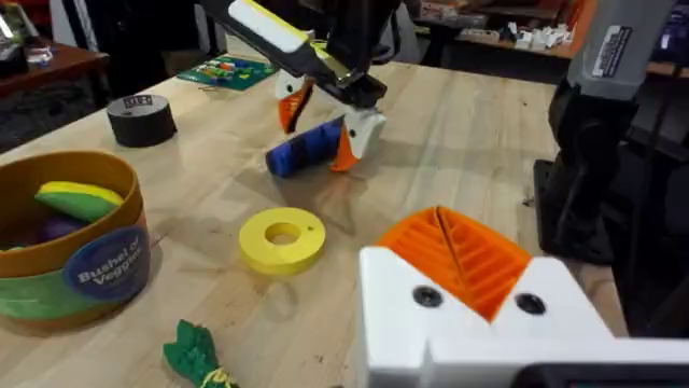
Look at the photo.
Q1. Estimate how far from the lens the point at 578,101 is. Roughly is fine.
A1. The point at 578,101 lies at roughly 38 cm from the camera.

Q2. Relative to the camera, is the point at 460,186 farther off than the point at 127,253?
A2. Yep

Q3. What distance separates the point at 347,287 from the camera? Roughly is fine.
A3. Seen from the camera, the point at 347,287 lies at a depth of 37 cm.

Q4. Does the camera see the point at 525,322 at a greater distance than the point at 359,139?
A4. Nope

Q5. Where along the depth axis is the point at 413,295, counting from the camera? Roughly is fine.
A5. From where the picture was taken, the point at 413,295 is about 11 cm away.

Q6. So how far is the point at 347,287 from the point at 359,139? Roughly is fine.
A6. Between the point at 347,287 and the point at 359,139, the distance is 17 cm.

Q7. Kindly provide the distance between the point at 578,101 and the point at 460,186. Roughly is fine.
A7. As the crow flies, the point at 578,101 to the point at 460,186 is 17 cm.

